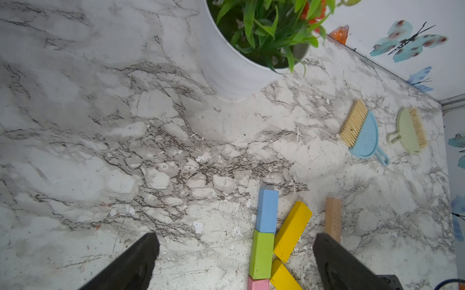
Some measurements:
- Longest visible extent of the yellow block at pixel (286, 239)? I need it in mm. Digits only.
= 90
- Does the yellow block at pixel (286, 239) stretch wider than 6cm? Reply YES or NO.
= NO
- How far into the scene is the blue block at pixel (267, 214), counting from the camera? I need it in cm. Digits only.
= 25.3
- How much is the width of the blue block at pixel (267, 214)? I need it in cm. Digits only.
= 3.2
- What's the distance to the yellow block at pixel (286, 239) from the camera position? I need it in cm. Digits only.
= 26.0
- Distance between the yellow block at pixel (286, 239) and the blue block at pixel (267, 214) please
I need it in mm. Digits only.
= 51
